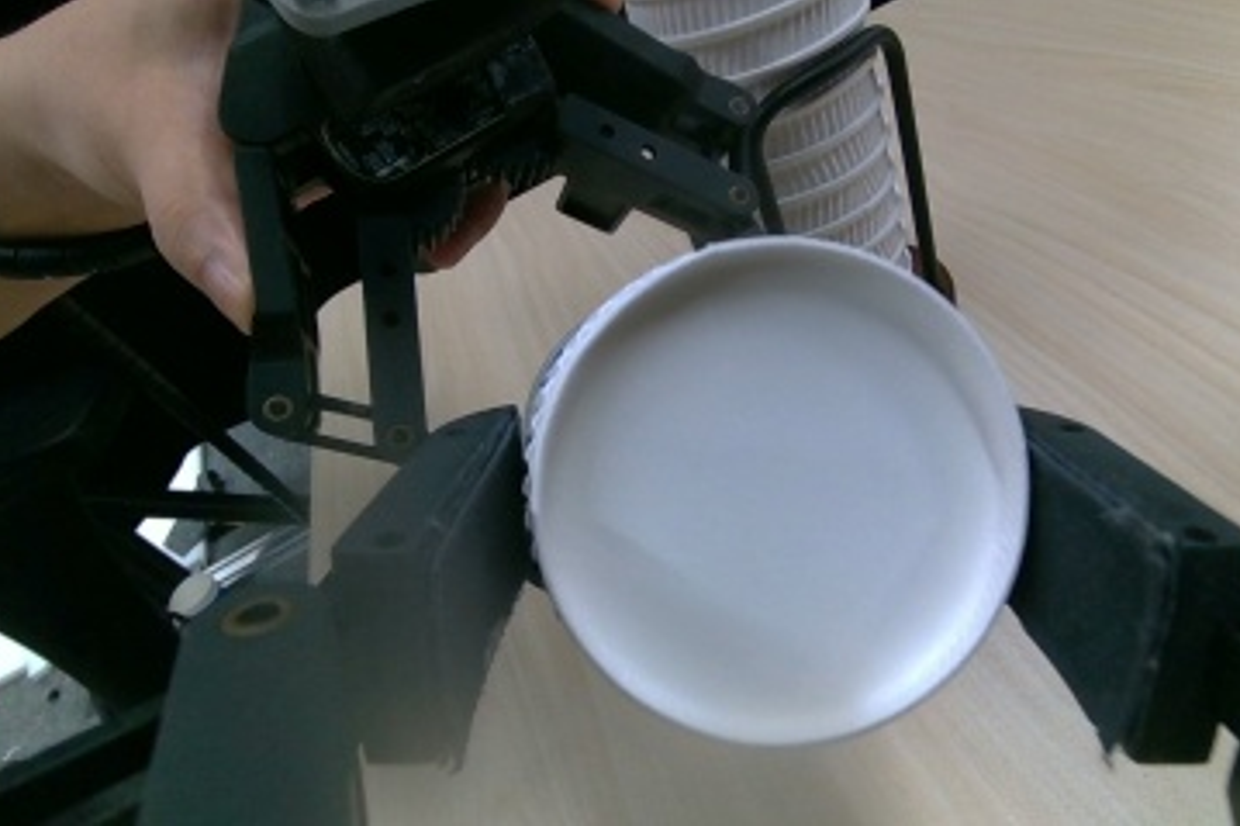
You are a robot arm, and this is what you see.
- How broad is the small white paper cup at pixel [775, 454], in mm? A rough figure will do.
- About 55 millimeters across.
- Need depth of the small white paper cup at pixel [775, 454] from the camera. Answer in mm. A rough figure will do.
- 84 millimeters, roughly.
